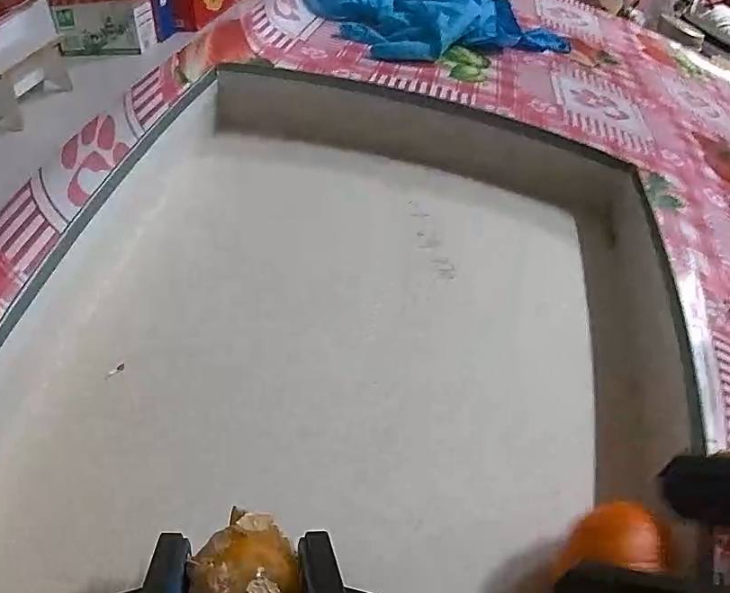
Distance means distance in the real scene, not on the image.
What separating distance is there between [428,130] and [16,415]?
21.2 centimetres

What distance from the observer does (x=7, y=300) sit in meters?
0.170

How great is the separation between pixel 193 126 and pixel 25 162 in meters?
1.231

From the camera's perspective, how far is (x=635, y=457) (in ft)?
0.567

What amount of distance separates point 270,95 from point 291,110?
0.012 meters

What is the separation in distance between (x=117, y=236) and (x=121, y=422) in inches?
2.96

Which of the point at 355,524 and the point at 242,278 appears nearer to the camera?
the point at 355,524

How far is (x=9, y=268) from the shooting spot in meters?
0.171

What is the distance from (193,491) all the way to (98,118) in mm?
162

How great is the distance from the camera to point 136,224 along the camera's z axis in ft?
0.672

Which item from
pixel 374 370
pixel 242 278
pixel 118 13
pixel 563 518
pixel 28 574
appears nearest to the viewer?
pixel 28 574

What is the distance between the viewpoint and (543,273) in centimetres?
22.6

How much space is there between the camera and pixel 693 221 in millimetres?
290

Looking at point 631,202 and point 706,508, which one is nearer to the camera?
point 706,508

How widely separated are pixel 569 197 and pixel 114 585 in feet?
0.823

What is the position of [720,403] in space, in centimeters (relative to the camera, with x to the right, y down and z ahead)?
(15.5, 3.5, 20.1)

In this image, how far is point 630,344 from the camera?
206 mm

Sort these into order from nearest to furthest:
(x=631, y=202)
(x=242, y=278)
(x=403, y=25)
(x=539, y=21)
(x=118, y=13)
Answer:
(x=242, y=278) → (x=631, y=202) → (x=403, y=25) → (x=539, y=21) → (x=118, y=13)

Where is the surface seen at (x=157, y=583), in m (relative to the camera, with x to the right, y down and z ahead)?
(-0.036, 0.051, 0.084)

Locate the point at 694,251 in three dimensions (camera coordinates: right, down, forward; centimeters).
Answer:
(18.3, -3.3, 26.9)

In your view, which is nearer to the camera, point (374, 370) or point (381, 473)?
point (381, 473)

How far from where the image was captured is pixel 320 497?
0.148m

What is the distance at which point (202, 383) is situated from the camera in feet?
0.551
